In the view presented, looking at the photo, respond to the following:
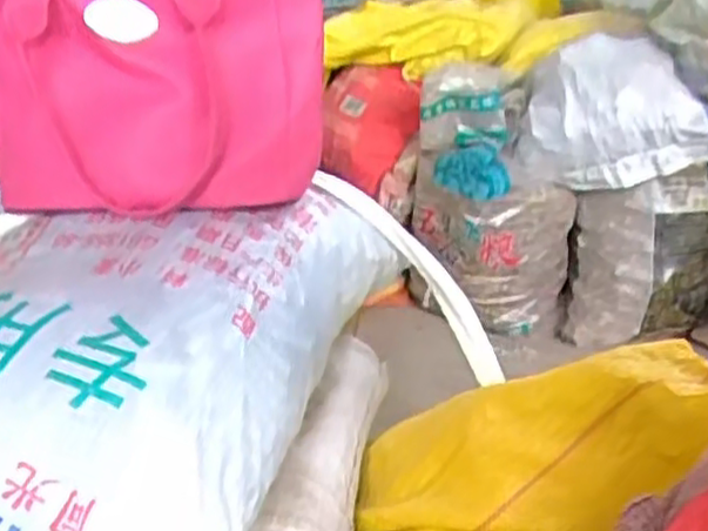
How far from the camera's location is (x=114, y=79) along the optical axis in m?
0.612

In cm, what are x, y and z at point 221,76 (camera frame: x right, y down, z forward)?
(-9.5, -13.4, 59.6)

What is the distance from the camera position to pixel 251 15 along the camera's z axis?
23.03 inches

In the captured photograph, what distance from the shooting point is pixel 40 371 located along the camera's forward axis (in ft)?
1.602

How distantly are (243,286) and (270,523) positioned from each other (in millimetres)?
160

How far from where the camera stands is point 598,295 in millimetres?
1758

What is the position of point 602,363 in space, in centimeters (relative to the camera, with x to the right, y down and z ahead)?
(16.3, 6.4, 53.8)

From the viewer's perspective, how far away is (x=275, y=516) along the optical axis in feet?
1.810

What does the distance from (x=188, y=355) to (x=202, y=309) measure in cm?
4.0

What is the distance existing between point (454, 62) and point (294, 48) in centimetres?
113.3

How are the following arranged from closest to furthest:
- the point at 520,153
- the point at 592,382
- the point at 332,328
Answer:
the point at 592,382
the point at 332,328
the point at 520,153

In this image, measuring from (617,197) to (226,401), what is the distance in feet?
4.542

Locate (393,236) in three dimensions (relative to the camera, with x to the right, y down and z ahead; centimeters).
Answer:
(3.7, -2.7, 77.3)

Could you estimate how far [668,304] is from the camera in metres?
1.762

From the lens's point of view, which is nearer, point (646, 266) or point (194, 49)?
point (194, 49)

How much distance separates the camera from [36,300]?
1.779 ft

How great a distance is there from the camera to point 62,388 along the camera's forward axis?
474mm

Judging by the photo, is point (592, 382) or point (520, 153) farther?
point (520, 153)

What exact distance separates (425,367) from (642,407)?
115.3cm

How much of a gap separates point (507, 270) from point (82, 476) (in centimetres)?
134.9

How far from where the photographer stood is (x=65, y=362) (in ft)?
1.607

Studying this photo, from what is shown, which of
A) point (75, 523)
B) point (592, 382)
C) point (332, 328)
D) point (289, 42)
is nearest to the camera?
point (75, 523)
